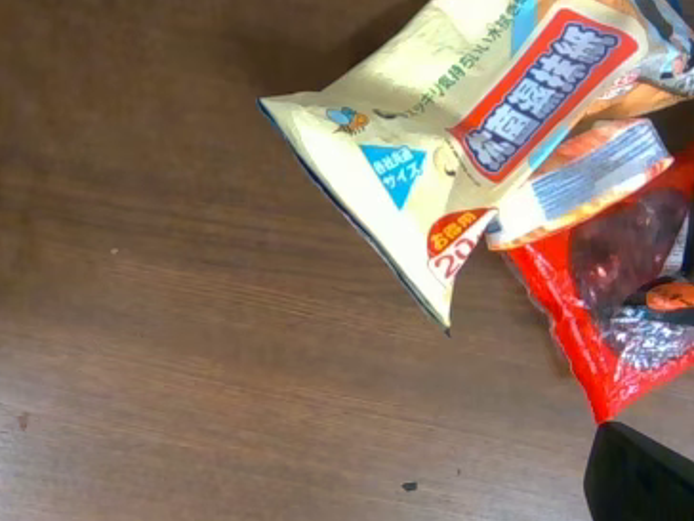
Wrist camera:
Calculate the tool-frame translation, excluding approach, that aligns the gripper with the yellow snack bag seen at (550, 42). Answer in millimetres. 120 millimeters to the right, 30 millimeters up.
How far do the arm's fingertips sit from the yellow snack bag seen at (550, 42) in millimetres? Approx. 255 millimeters.
